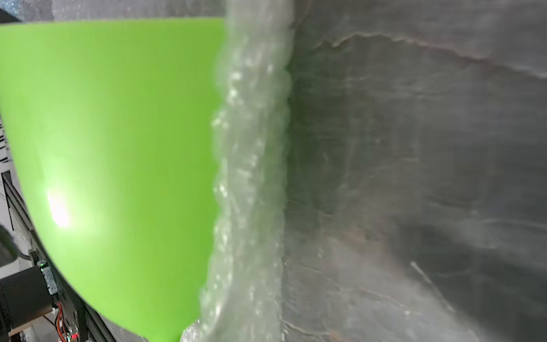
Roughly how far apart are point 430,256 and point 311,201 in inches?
1.56

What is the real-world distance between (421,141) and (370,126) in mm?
14

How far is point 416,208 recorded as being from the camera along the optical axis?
0.348 feet

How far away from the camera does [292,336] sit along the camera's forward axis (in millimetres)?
150

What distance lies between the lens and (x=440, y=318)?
108 millimetres

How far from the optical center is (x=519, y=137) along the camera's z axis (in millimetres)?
88

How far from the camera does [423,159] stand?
0.102m

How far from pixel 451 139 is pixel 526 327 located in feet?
0.150

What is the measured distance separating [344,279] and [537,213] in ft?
0.189

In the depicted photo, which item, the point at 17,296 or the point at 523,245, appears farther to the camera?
the point at 17,296

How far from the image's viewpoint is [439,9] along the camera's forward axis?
9.2 centimetres

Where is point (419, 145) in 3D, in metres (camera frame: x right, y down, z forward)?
(0.038, -0.006, 0.102)

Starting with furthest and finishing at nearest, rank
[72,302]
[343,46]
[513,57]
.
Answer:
[72,302]
[343,46]
[513,57]

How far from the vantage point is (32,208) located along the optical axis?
0.308 ft

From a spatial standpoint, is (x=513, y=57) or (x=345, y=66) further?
(x=345, y=66)

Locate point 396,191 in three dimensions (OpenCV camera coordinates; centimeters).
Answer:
(3.5, 0.5, 10.8)

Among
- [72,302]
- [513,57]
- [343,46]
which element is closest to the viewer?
[513,57]

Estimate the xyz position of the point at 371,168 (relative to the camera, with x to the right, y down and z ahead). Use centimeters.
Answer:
(2.8, -0.1, 11.2)

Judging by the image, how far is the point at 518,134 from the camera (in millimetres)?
88

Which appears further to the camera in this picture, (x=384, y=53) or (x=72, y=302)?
(x=72, y=302)

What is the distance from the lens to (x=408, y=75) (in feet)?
0.327

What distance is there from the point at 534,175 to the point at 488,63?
2.5cm

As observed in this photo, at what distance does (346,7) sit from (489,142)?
50 millimetres
